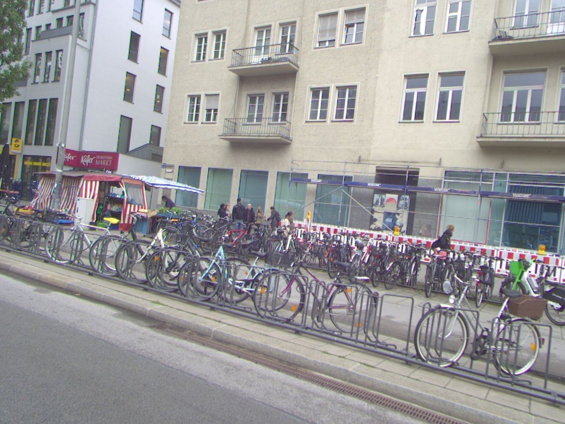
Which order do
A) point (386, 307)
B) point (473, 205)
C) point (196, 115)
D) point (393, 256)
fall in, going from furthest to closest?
point (196, 115)
point (473, 205)
point (393, 256)
point (386, 307)

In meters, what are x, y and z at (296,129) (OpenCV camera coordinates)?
(0.77, -4.37, 23.44)

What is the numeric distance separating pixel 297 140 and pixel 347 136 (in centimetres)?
301

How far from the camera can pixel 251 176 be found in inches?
1003

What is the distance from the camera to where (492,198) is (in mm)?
17626

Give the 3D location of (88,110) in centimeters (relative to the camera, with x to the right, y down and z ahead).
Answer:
(-1513, -762, 3403)

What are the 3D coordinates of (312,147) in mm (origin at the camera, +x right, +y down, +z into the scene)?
(1602, -3317, 22805)

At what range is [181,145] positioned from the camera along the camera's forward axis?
28.2 meters

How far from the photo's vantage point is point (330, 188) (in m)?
22.5

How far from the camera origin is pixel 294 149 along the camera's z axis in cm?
2341

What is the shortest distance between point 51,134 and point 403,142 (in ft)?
98.5

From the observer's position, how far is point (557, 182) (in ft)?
51.4

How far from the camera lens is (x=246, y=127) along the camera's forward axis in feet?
84.5

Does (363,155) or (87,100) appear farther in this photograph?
(87,100)

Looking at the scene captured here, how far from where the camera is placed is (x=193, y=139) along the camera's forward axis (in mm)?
27609

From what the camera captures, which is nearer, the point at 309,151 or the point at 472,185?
the point at 472,185

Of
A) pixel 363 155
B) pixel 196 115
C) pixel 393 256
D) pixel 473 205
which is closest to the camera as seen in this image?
pixel 393 256

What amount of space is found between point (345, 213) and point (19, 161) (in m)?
28.8

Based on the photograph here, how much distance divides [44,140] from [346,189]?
2493 cm

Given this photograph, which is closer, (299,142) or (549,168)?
(549,168)

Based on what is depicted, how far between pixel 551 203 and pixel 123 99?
32.5 meters

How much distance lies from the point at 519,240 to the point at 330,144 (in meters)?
9.99

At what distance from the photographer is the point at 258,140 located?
78.8 feet
